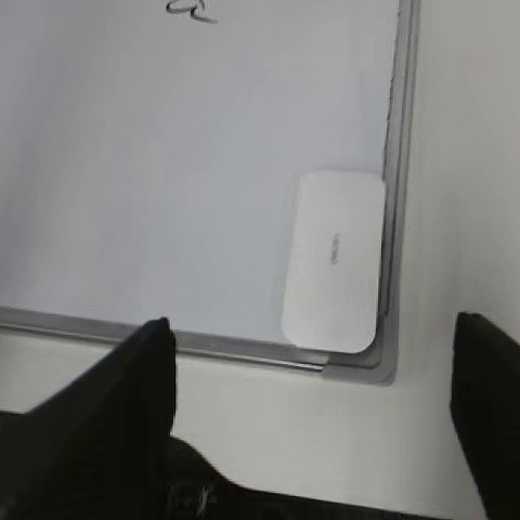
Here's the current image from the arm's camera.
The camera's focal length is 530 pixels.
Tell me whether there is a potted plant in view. No, there is no potted plant in view.
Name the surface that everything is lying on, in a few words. A white tabletop
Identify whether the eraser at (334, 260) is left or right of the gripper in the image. right
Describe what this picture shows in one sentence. A white rounded rectangular object rests at the corner of a gray-framed whiteboard with a bit of dark marking on it, with dark gripper parts at the edges of the view.
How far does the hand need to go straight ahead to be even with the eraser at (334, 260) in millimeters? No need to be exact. about 230 mm
